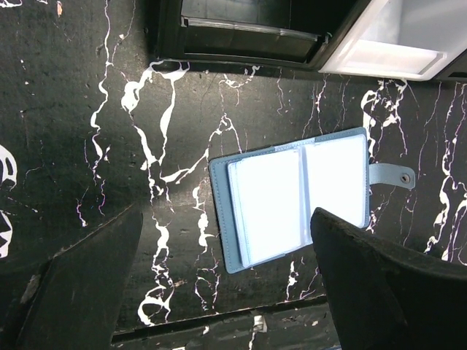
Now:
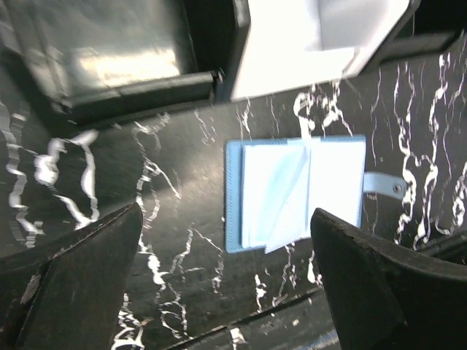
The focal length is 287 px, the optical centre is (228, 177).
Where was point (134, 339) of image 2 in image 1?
[163, 300]
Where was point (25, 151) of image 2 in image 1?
[115, 70]
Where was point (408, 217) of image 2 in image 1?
[437, 240]
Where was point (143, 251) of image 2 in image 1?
[196, 206]
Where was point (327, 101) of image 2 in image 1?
[390, 104]
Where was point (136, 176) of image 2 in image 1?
[211, 126]
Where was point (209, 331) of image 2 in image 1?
[235, 310]
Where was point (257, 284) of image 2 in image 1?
[291, 272]
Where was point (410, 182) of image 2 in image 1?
[444, 204]
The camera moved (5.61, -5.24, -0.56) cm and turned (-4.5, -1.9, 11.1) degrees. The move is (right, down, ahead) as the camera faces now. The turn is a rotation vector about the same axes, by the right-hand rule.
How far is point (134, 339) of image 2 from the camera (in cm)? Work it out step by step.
In image 1: (163, 300)
Lens distortion: small
With the camera's turn undone = (163, 300) rotated by (4.5, 1.9, -11.1) degrees = (197, 282)
Disparity in x = 197 − 134 = 63 px
Pixels from centre = 197 − 228 = -31 px
Depth = (focal length × move right − pixels from centre × move ahead) / disparity = (287 × 5.61 − (-31) × (-0.56)) / 63 = (1610.07 − 17.36) / 63 = 1592.71 / 63 = 25.3 cm
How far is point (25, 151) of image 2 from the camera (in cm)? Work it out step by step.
In image 1: (115, 70)
Lens distortion: small
With the camera's turn undone = (115, 70) rotated by (4.5, 1.9, -11.1) degrees = (102, 69)
Disparity in y = 69 − 151 = -82 px
Pixels from centre = 69 − 177 = -108 px
Depth = (focal length × move down − pixels from centre × move ahead) / disparity = (287 × (-5.24) − (-108) × (-0.56)) / (-82) = (-1503.88 − 60.48) / (-82) = -1564.36 / (-82) = 19.1 cm
